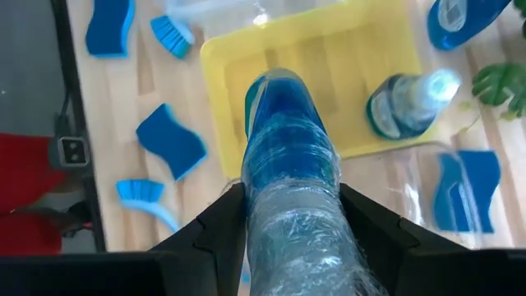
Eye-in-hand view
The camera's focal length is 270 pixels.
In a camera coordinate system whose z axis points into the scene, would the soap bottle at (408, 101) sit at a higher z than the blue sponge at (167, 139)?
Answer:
No.
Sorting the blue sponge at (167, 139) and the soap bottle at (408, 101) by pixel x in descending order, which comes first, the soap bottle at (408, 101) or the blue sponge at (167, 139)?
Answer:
The soap bottle.
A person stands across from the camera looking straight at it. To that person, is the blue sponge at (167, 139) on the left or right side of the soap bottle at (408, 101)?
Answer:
Right.
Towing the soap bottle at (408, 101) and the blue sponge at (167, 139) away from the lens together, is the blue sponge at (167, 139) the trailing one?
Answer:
No.
